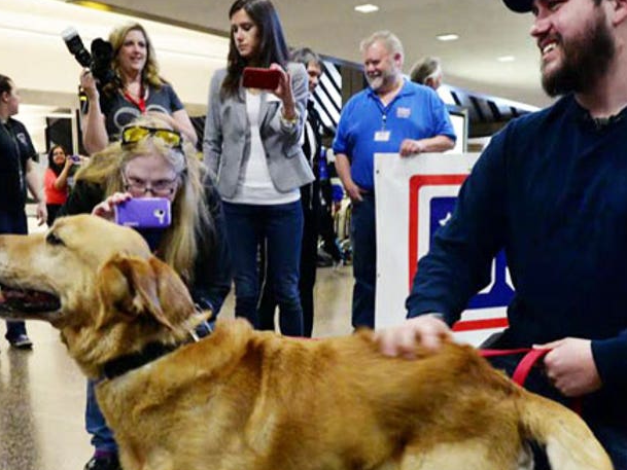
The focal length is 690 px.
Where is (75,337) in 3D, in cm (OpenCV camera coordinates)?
(-60, 26, 179)

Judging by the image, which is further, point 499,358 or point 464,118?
point 464,118

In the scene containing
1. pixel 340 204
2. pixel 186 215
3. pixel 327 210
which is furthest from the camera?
pixel 340 204

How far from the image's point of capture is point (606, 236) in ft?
4.64

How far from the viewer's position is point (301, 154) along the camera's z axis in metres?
3.48

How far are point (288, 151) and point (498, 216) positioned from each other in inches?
73.8

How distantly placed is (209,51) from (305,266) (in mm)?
10661

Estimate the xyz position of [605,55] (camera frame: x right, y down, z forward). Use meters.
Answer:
(0.65, -0.40, 1.50)

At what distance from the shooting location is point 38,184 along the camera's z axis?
5240mm

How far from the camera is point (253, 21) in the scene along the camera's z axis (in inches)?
129

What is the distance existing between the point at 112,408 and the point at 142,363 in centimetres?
13

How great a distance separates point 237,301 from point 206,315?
1730 millimetres

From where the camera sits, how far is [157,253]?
95.1 inches

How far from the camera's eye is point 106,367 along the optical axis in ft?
5.68

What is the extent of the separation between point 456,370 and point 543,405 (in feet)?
0.61

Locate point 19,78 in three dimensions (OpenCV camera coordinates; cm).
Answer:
(-502, -268, 1208)

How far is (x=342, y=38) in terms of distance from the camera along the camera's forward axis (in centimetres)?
1199

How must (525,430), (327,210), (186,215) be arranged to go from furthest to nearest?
(327,210) > (186,215) > (525,430)

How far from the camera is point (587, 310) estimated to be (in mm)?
1466

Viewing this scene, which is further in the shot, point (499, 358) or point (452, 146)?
point (452, 146)

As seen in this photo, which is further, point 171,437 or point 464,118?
point 464,118

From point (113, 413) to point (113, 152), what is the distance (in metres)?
1.12

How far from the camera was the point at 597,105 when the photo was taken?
155cm
